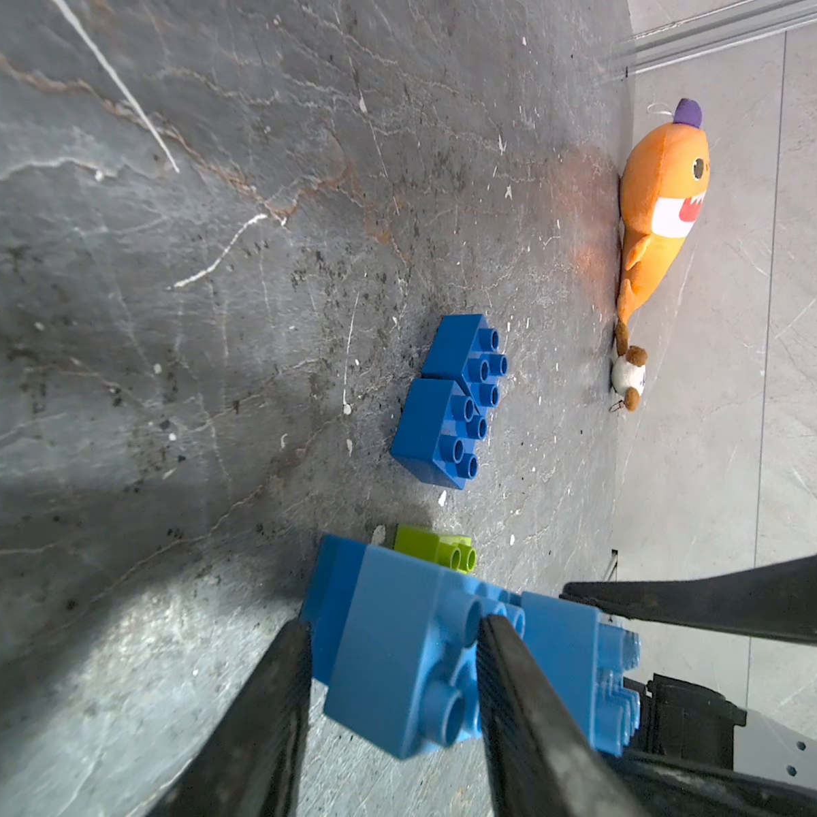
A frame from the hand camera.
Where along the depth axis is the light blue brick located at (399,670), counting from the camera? around 8.8 centimeters
